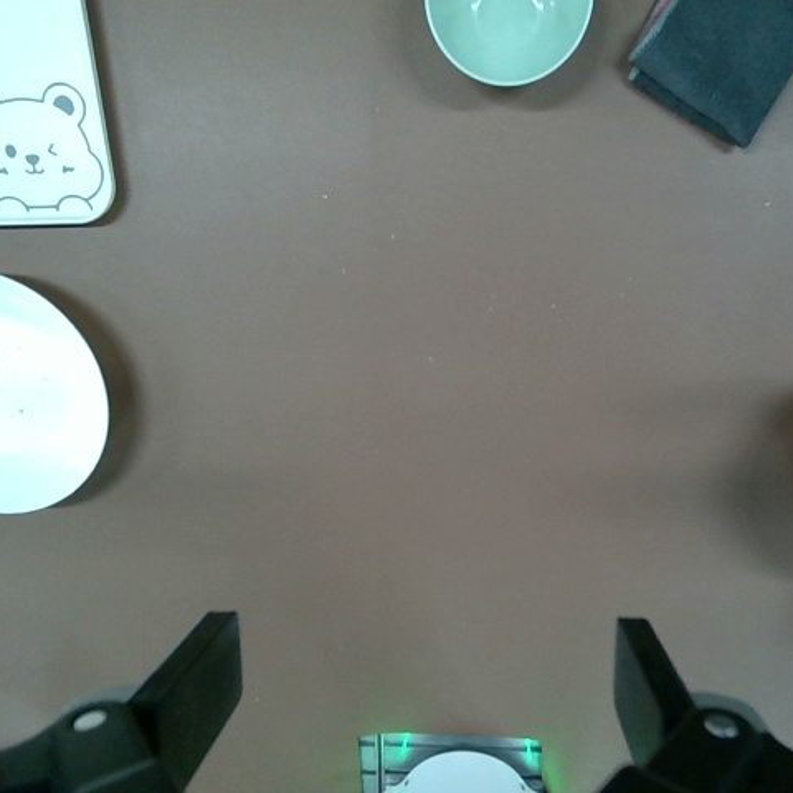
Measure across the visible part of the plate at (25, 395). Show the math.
Real size ≈ 21.0 cm
Edge pixels: (25, 286), (25, 511)
Size in pixels = 511 − 286 = 225 px
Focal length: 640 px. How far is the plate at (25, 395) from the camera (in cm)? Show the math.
Depth = focal length × real size ÷ size in pixels = 640 × 21.0 ÷ 225 = 59.7 cm
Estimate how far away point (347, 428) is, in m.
0.598
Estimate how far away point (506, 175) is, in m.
0.536
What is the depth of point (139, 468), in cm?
61.4
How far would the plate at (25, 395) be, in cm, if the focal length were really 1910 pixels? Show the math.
Depth = focal length × real size ÷ size in pixels = 1910 × 21.0 ÷ 225 = 178.3 cm
